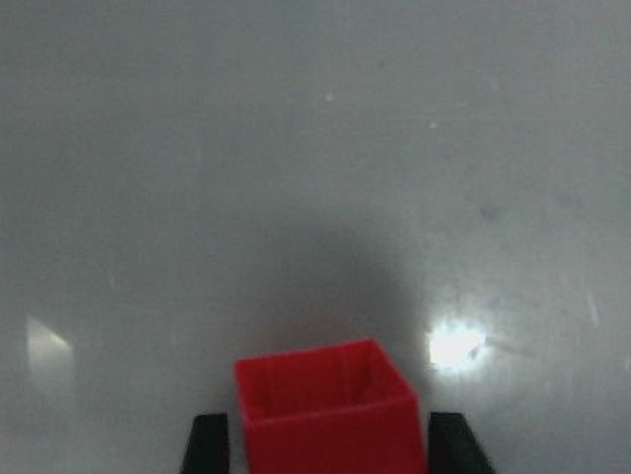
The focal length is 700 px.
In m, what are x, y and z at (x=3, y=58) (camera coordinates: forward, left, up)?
(0.137, 0.063, 0.036)

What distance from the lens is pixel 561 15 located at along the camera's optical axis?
0.516ft

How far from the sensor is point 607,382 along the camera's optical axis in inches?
6.93

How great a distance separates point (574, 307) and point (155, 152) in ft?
0.341

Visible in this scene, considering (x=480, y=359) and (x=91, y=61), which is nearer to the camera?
(x=91, y=61)

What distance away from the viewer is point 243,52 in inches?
5.74

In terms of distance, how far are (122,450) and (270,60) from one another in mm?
91

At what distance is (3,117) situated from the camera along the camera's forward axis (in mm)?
139

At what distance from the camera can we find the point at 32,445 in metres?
0.152

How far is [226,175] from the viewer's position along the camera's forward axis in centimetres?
15.0

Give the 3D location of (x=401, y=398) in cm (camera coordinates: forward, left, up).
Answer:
(13.2, -1.6, -3.0)

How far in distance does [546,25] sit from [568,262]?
55 millimetres

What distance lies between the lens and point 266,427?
128mm

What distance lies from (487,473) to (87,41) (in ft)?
0.374

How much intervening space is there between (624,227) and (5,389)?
145 millimetres

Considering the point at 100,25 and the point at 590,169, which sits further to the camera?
the point at 590,169

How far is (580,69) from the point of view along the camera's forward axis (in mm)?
160

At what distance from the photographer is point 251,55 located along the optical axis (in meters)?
0.146

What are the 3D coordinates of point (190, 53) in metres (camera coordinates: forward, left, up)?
(0.144, 0.026, 0.038)

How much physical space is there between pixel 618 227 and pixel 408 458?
0.078 metres
